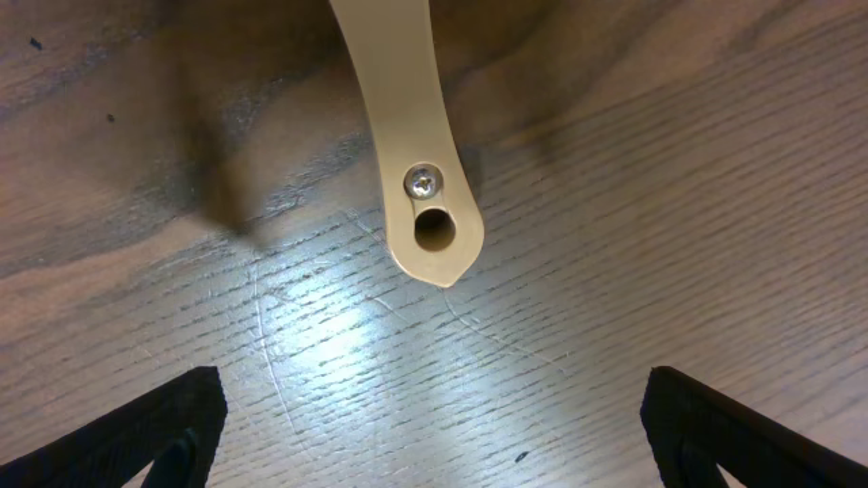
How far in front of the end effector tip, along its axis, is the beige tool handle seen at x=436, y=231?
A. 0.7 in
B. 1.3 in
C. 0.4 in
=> B. 1.3 in
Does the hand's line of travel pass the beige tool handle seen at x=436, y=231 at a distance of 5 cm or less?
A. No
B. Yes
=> B. Yes
